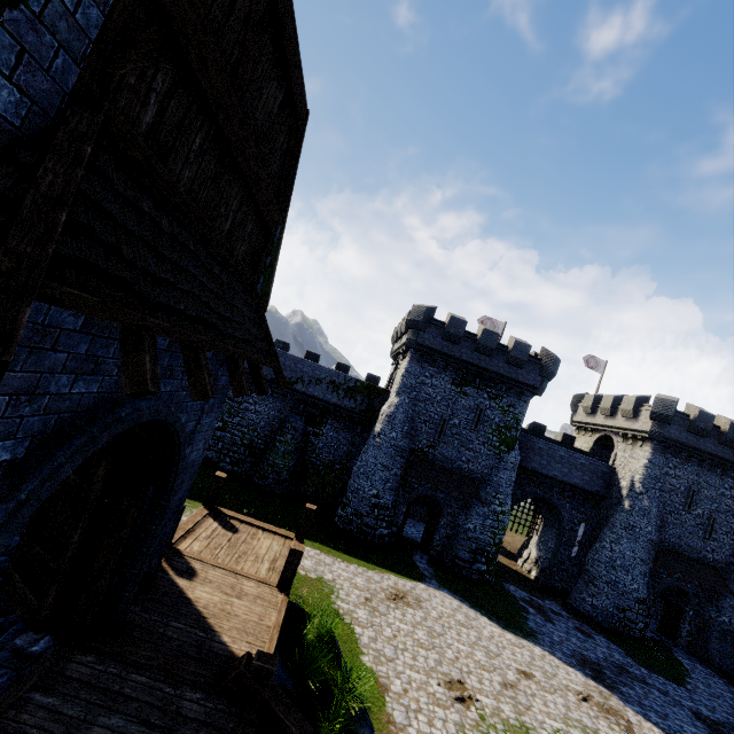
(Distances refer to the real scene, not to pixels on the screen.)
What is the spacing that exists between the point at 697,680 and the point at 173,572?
32439mm

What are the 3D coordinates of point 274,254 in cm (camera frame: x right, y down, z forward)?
(-180, -221, 717)

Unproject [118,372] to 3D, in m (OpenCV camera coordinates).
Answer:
(-2.59, 0.05, 3.83)

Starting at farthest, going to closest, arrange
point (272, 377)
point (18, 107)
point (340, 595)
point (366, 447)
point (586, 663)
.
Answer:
point (272, 377), point (366, 447), point (586, 663), point (340, 595), point (18, 107)

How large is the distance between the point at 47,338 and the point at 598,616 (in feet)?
116

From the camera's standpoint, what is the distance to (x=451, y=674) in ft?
46.4

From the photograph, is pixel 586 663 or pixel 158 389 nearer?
pixel 158 389

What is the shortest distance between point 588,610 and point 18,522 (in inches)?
1373

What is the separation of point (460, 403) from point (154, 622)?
23708mm

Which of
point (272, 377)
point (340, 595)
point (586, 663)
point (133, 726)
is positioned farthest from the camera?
point (272, 377)

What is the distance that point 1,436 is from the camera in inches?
108

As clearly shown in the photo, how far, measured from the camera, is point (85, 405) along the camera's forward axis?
3.52 meters

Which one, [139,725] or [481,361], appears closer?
[139,725]

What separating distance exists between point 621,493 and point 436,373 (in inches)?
707

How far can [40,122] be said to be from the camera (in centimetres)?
217

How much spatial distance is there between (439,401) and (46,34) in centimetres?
2667

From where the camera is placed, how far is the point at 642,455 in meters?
28.5

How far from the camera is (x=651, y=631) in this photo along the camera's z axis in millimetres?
28359

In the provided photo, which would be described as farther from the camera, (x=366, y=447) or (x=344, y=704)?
(x=366, y=447)

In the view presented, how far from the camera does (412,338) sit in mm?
27078

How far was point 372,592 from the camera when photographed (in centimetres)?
1802

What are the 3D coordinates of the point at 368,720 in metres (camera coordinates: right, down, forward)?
(0.04, 7.33, 7.60)

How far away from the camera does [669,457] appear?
1103 inches
